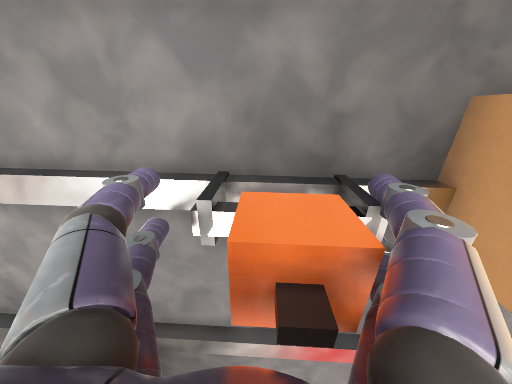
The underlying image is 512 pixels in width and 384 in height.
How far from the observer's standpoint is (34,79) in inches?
6.27

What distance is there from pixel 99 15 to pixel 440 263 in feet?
0.792

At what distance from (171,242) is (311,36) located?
0.772ft

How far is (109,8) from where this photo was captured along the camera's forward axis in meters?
0.138

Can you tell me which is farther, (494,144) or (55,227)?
(55,227)

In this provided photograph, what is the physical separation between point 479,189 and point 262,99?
179mm

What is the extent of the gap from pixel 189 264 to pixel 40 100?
210 millimetres

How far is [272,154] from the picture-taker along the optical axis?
17.4 cm

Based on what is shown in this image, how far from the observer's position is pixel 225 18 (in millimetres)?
138

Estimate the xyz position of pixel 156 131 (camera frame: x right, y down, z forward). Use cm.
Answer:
(-9.0, -5.5, 17.1)

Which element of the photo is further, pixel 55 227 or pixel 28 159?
pixel 55 227

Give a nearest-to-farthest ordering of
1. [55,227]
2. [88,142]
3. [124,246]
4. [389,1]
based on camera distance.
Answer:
[124,246] < [389,1] < [88,142] < [55,227]

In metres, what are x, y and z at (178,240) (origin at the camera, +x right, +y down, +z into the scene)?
(-0.089, 0.056, 0.218)

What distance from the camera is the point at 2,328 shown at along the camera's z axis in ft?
0.879

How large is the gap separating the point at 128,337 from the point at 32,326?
0.69 inches

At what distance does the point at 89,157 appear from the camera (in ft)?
0.603

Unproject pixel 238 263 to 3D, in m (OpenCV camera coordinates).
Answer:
(-0.007, 0.029, 0.077)

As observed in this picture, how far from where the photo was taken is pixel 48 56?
0.152 metres

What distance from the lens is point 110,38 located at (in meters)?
0.146

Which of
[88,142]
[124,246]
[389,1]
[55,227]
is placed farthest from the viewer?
[55,227]

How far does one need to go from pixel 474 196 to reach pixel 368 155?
79 millimetres

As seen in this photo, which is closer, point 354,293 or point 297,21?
point 354,293

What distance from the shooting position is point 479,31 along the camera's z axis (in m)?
0.134
